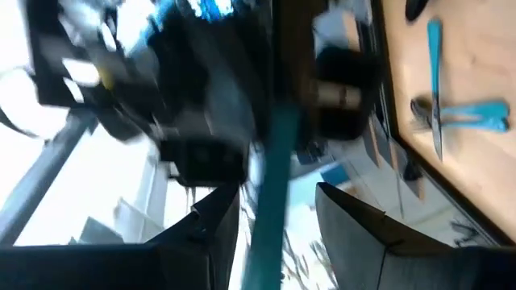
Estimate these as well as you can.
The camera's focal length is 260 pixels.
Query: Please estimate how far the light-blue handle at 434,26 lies ahead of the gripper tips along its pointing axis.
Result: Close to 26.8 centimeters.
Query: Check: the light-blue handle at 434,26 lies to the left of the end effector? True or false?
Result: false
Query: side-to-side offset of the blue handle at 493,109 from fingertips
Result: Should be 25.9 centimeters right.
Query: How much do I need to move up or down, in my own frame, to center the gripper on the light-blue handle at 434,26?
Result: 8.8 centimeters up in the tool frame.
